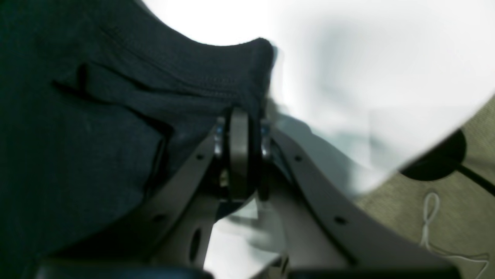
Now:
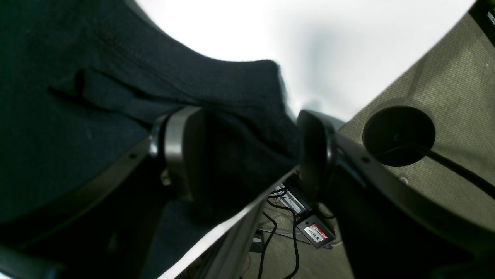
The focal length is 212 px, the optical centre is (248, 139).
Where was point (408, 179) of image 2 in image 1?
[438, 194]
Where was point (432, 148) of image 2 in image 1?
[463, 163]
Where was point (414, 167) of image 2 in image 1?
[445, 181]
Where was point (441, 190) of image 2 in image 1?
[473, 207]
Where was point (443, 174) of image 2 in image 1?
[475, 189]
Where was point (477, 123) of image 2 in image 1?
out of view
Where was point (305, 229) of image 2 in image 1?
hidden
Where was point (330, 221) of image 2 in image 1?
hidden
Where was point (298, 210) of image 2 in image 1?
hidden
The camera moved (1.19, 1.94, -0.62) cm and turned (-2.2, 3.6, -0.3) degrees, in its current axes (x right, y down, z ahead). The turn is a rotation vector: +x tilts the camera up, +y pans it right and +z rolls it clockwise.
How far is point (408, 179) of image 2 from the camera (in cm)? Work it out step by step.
In image 1: (438, 194)
Lens distortion: small
Without the rotation = (438, 194) rotated by (2.2, -3.6, 0.3) degrees = (413, 184)
Disparity in x = 413 - 408 = 5 px, too small to triangulate
Depth by eye: about 78.2 cm
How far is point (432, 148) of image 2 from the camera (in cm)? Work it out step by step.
In image 1: (463, 163)
Lens distortion: small
Without the rotation = (463, 163) rotated by (2.2, -3.6, 0.3) degrees = (437, 155)
Disparity in y = 155 - 148 = 7 px, too small to triangulate
Depth by eye: about 74.5 cm
